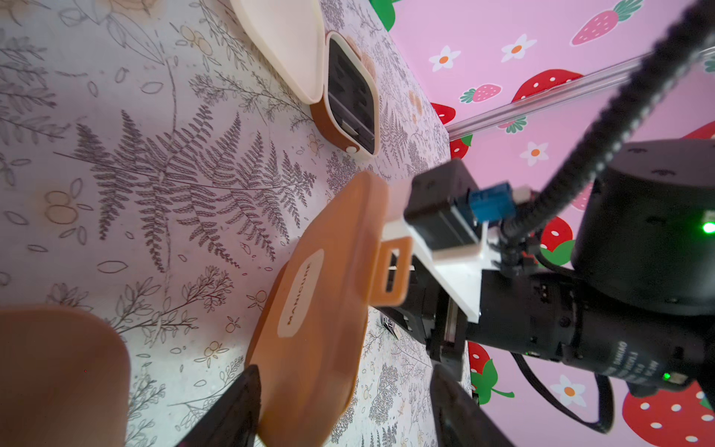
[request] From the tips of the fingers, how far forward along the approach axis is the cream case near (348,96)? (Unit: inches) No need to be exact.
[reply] The remaining forward travel before the fingers are even with the cream case near (348,96) is 9 inches.
